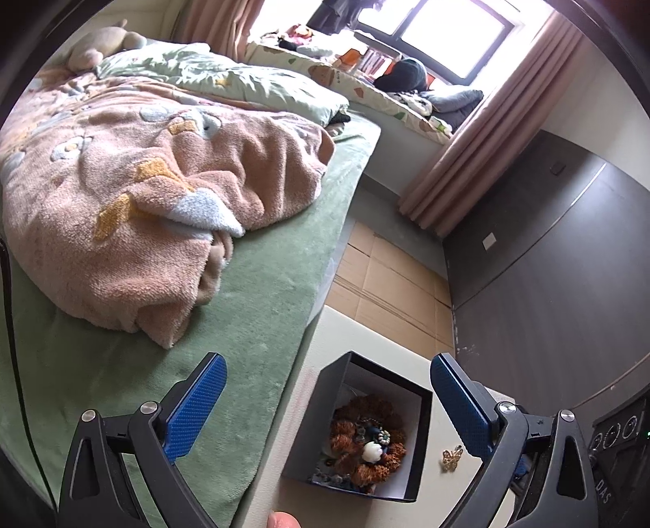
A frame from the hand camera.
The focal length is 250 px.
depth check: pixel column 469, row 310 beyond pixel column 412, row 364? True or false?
True
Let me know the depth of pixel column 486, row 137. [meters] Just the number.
1.058
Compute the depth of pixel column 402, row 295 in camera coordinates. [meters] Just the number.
1.139
